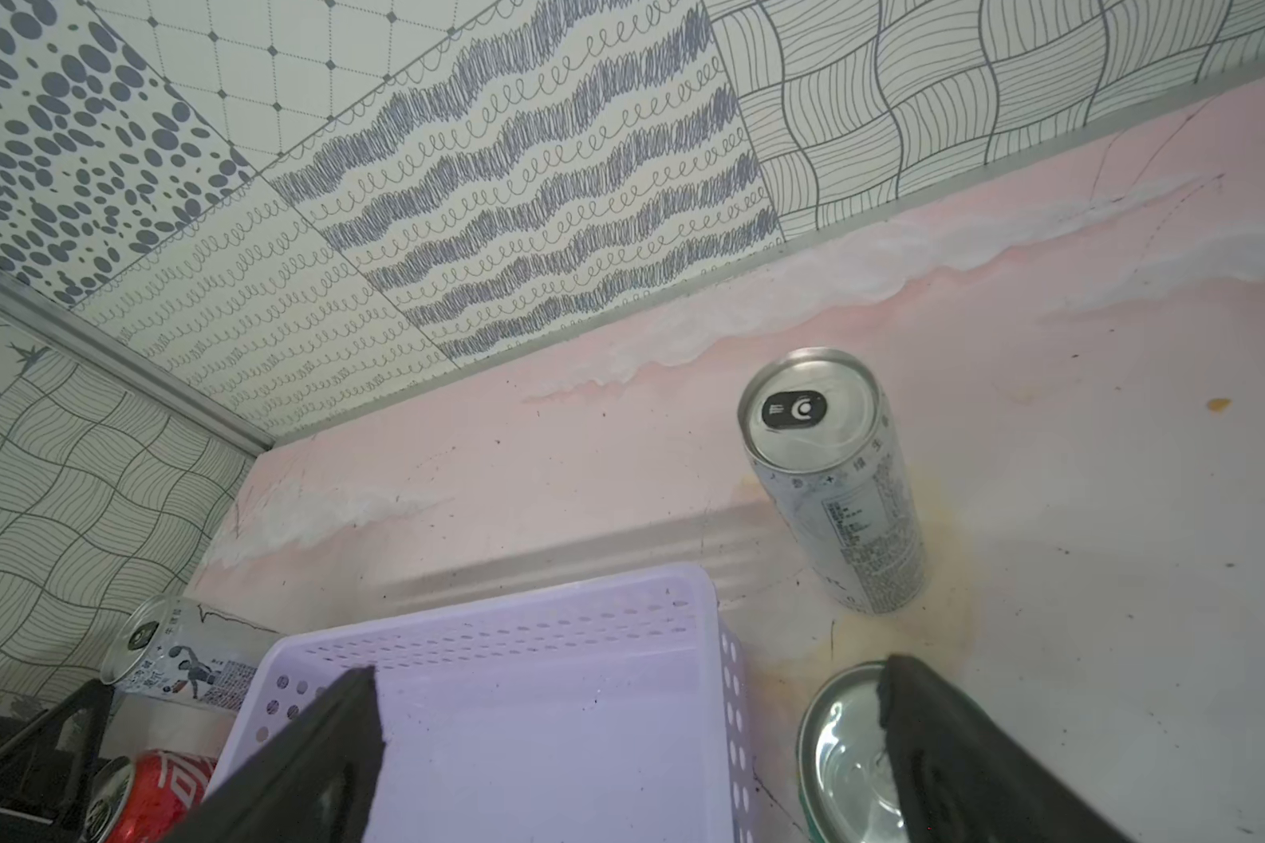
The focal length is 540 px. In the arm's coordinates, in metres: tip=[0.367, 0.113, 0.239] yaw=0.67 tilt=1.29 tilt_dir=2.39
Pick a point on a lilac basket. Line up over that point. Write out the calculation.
Lilac basket: pixel (561, 703)
Going straight down, the gripper lands at: (799, 809)
Gap right in the picture ≈ -0.163 m
Gap up in the picture ≈ 0.077 m
Picture right, in the arm's axes = (cos(yaw), sin(yaw)) = (cos(0.67), sin(0.67)) = (0.784, 0.621)
Picture up, in the arm's axes = (-sin(yaw), cos(yaw)) = (-0.621, 0.784)
Move = gap right × picture right + gap up × picture up = -0.163 × (0.784, 0.621) + 0.077 × (-0.621, 0.784) = (-0.176, -0.041) m
Goal = tip + move = (0.367, 0.113) + (-0.176, -0.041) = (0.191, 0.072) m
Distance to move = √((-0.176)² + (-0.041)²) = 0.181 m
Lined up before moving (within 0.02 m)? 0.181 ≥ 0.02, so no
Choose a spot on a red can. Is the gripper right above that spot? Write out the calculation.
Red can: pixel (141, 799)
Going straight down, the gripper lands at: (799, 809)
Gap right in the picture ≈ -0.401 m
Gap up in the picture ≈ 0.032 m
Picture right, in the arm's axes = (cos(yaw), sin(yaw)) = (cos(0.67), sin(0.67)) = (0.784, 0.621)
Picture up, in the arm's axes = (-sin(yaw), cos(yaw)) = (-0.621, 0.784)
Move = gap right × picture right + gap up × picture up = -0.401 × (0.784, 0.621) + 0.032 × (-0.621, 0.784) = (-0.334, -0.224) m
Goal = tip + move = (0.367, 0.113) + (-0.334, -0.224) = (0.033, -0.111) m
Distance to move = √((-0.334)² + (-0.224)²) = 0.402 m
Lined up (within 0.02 m)? 0.402 ≥ 0.02, so no
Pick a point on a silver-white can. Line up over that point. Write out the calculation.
Silver-white can: pixel (817, 427)
Going straight down, the gripper lands at: (799, 809)
Gap right in the picture ≈ 0.040 m
Gap up in the picture ≈ 0.101 m
Picture right, in the arm's axes = (cos(yaw), sin(yaw)) = (cos(0.67), sin(0.67)) = (0.784, 0.621)
Picture up, in the arm's axes = (-sin(yaw), cos(yaw)) = (-0.621, 0.784)
Move = gap right × picture right + gap up × picture up = 0.040 × (0.784, 0.621) + 0.101 × (-0.621, 0.784) = (-0.031, 0.104) m
Goal = tip + move = (0.367, 0.113) + (-0.031, 0.104) = (0.336, 0.217) m
Distance to move = √((-0.031)² + 0.104²) = 0.109 m
Lined up before moving (within 0.02 m)? 0.109 ≥ 0.02, so no
